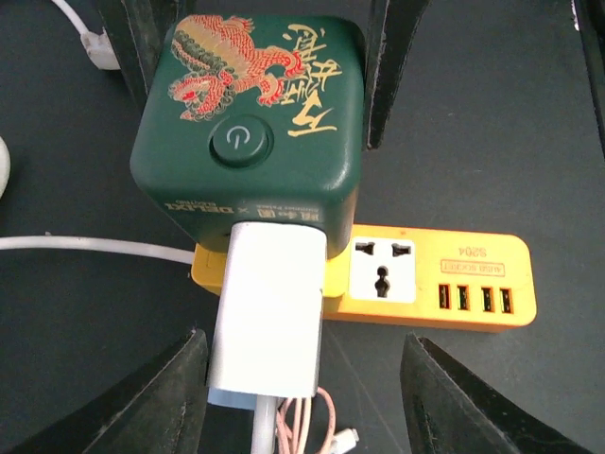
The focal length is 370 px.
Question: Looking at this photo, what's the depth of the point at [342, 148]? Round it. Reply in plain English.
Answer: Roughly 9 cm.

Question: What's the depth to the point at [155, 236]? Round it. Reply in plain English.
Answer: Its depth is about 24 cm.

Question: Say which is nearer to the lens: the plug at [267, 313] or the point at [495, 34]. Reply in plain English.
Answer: Pretty sure it's the plug at [267, 313].

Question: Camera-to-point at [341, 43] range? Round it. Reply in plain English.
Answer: Roughly 10 cm from the viewpoint.

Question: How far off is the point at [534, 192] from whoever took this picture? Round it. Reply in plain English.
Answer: Maybe 24 cm.

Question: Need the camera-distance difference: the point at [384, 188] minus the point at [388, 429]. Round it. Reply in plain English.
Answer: Roughly 5 cm farther from the camera.

